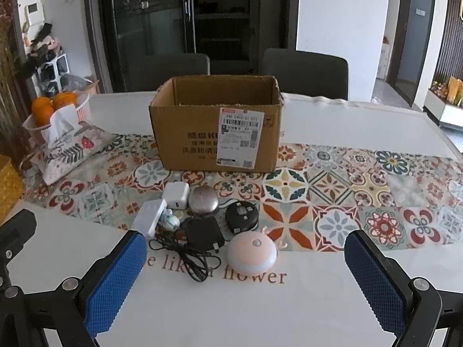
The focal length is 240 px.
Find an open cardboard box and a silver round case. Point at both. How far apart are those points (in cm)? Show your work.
Open cardboard box: pixel (215, 122), depth ~ 40.9 cm
Silver round case: pixel (203, 200), depth ~ 39.3 cm
Offset in the image plane ~ 13.1 cm
Depth offset = 40.9 - 39.3 = 1.6 cm
Total distance = sqrt(offset in the image plane**2 + depth offset**2) = sqrt(13.1**2 + 1.6**2) = 13.2 cm
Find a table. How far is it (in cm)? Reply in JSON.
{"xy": [241, 325], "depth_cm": 26.2}
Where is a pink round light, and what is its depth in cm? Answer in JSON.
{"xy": [252, 251], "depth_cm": 31.5}
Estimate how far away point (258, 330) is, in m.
0.256
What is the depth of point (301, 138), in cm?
59.0
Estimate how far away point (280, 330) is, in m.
0.255
